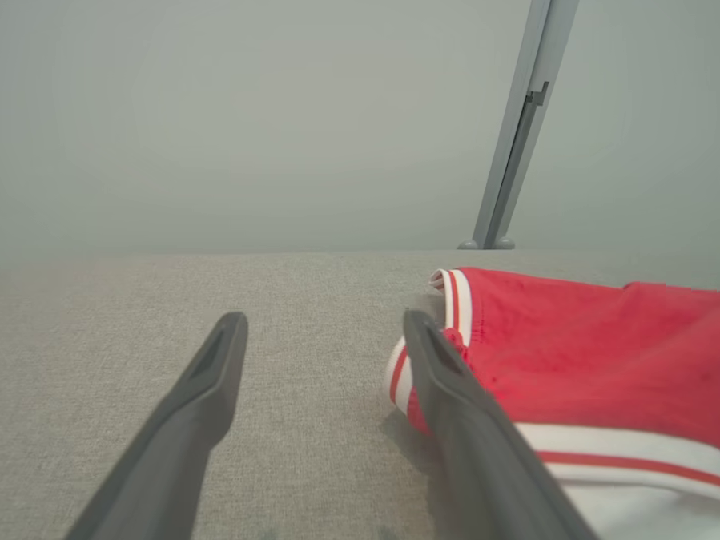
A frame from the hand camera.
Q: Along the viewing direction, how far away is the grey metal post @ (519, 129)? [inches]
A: Roughly 26.2 inches.
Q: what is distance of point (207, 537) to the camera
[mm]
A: Roughly 150 millimeters.
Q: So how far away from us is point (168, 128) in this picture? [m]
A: Roughly 0.554 meters.
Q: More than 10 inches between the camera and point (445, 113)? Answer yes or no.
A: Yes.
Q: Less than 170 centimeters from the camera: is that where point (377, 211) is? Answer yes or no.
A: Yes.
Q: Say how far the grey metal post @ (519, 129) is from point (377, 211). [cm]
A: Roughly 26.1 centimeters.
